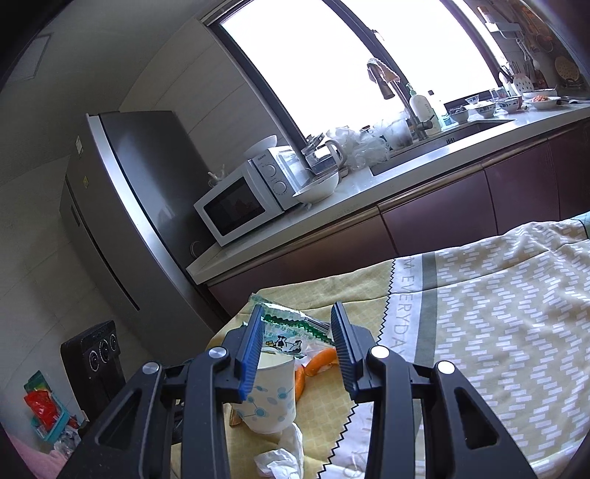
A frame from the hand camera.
Along the viewing axis, the point at 202,324 lies beyond the cup at 271,398 by 28.5 inches.
The depth of the point at 288,85 is 40.1 inches.
Looking through the camera, the point at 123,325 is about 47.9 inches away.
Checking the point at 439,249 against the point at 295,130, the one with less depth is the point at 439,249.
